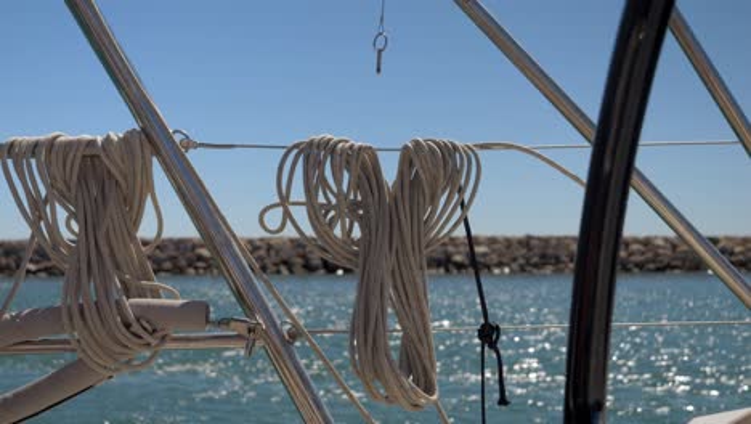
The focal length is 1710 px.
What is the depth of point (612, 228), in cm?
136.4
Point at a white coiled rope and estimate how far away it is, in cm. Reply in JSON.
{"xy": [382, 244], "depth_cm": 221.8}
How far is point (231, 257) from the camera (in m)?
2.109
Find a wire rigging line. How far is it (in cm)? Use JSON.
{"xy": [479, 145], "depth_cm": 234.1}
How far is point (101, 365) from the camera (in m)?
2.172
